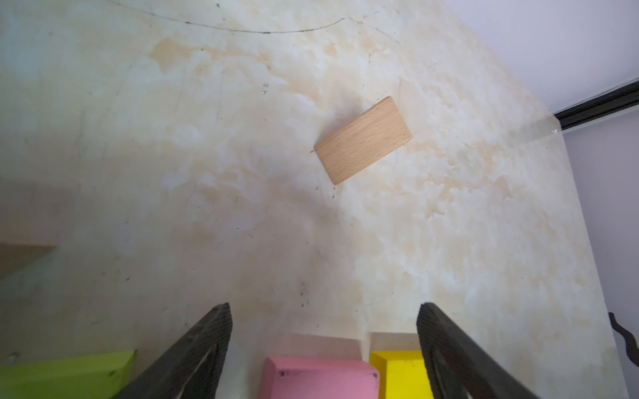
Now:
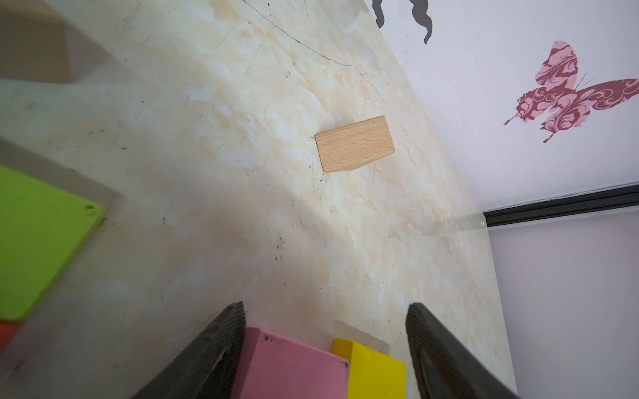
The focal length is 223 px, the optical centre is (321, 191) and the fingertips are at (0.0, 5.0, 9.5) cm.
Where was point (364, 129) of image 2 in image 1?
[369, 122]
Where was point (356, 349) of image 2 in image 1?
[391, 365]
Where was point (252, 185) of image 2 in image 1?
[259, 245]
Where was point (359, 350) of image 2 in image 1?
[395, 366]
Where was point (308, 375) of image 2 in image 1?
out of view
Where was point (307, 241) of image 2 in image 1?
[331, 271]
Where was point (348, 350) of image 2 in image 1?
[383, 365]
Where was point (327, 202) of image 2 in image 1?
[345, 217]
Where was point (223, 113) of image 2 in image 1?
[207, 184]
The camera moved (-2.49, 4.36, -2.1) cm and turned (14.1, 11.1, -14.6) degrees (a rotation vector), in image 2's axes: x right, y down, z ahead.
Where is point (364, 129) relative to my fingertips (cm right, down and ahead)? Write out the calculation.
Match in image 1: (369, 122)
Lens distortion: small
With the camera's turn undone = (369, 122) rotated by (-14.1, -11.1, 14.6) degrees = (332, 188)
Parallax in y = 188 - 129 = 59 px
Pixels from centre = 188 - 191 = -3 px
Depth = (focal length * move down - pixels from centre * move ahead) / parallax = (223 * 4.36 - (-3) * (-2.1)) / 59 = (972.28 - 6.3) / 59 = 965.98 / 59 = 16.4 cm
Right of the camera: about 3.2 cm
Down from the camera: about -4.3 cm
From the fingertips = (right, down, depth) - fingertips = (3.2, -4.3, 16.4) - (0.0, 5.0, 9.5) = (3.2, -9.3, 6.9) cm
Would closing now pinch that exact spot? no
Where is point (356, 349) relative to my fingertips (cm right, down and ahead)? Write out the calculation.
Match in image 1: (391, 365)
Lens distortion: small
With the camera's turn undone = (391, 365) rotated by (-14.1, -11.1, 14.6) degrees = (294, 480)
Parallax in y = 480 - 349 = 131 px
Pixels from centre = 480 - 191 = 289 px
Depth = (focal length * move down - pixels from centre * move ahead) / parallax = (223 * 4.36 - 289 * (-2.1)) / 131 = (972.28 - (-606.9)) / 131 = 1579.18 / 131 = 12.1 cm
Right of the camera: about 1.9 cm
Down from the camera: about 8.0 cm
From the fingertips = (right, down, depth) - fingertips = (1.9, 8.0, 12.1) - (0.0, 5.0, 9.5) = (1.9, 3.0, 2.6) cm
Would closing now pinch that exact spot? no
